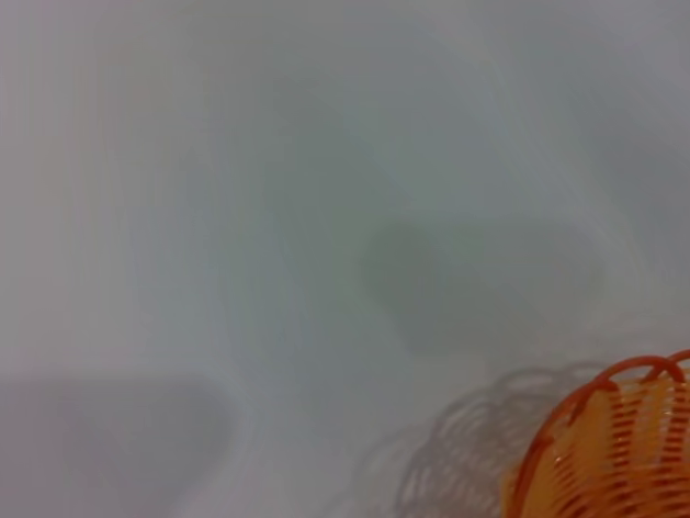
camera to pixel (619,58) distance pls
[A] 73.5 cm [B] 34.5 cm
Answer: [B]
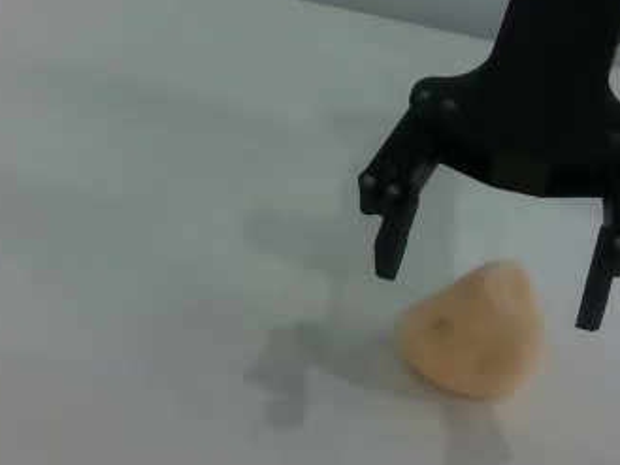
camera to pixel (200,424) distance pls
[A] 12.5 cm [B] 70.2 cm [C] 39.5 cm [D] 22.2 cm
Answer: [C]
